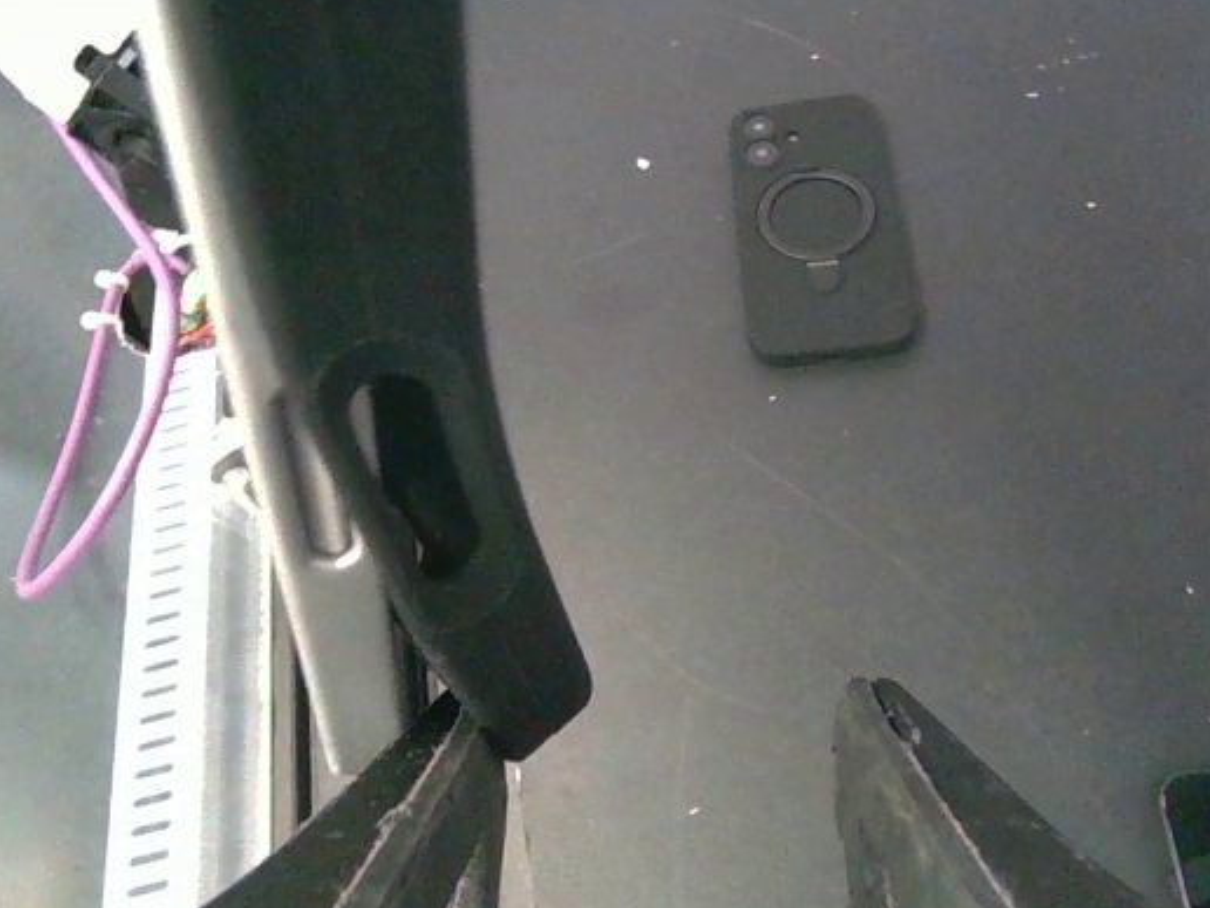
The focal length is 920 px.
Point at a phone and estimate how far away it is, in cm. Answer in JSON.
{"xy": [821, 217], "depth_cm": 43.4}
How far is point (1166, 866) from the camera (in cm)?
30.2
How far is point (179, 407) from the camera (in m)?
0.46
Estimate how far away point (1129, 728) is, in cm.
32.3
